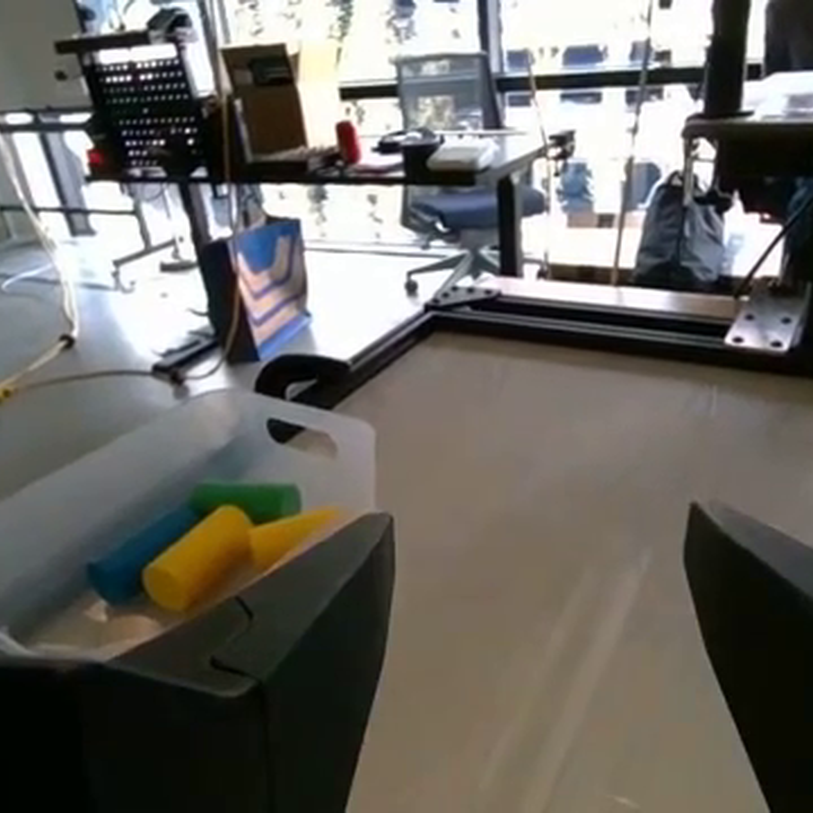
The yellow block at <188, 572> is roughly 0.03 metres across.
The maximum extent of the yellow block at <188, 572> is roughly 0.06 metres.
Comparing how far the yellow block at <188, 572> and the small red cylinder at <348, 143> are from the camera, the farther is the small red cylinder.
